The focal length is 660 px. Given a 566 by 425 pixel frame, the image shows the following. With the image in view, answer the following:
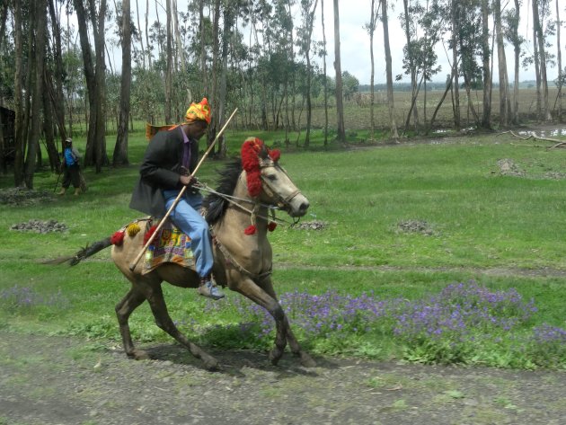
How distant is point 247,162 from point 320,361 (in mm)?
2391

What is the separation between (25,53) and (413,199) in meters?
32.7

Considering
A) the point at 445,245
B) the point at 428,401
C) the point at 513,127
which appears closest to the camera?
the point at 428,401

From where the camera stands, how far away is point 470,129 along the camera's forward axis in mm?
48469

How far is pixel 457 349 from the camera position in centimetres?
732

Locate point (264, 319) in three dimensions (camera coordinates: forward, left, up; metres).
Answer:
(8.69, 0.24, -1.40)

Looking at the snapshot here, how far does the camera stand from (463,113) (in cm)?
7200

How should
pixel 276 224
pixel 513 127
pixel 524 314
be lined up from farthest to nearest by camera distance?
pixel 513 127
pixel 524 314
pixel 276 224

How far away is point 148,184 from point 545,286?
8.39 m

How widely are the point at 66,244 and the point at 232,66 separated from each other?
51246 millimetres

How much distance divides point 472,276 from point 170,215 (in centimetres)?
792

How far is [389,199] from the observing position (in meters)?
22.7

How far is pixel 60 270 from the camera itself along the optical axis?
14.8 meters

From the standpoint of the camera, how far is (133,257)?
7.88 metres

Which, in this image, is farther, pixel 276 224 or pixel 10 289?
pixel 10 289

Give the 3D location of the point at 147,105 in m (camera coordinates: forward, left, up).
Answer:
(68.06, 13.85, 10.95)

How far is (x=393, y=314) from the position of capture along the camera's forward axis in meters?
8.68

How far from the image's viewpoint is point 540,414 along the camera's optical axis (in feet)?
18.7

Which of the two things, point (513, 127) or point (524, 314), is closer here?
point (524, 314)

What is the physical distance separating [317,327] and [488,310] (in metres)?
3.26

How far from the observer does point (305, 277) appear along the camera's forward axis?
548 inches

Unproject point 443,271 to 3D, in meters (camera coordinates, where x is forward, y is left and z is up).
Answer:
(14.01, -3.38, -1.25)

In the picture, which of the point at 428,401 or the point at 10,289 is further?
the point at 10,289
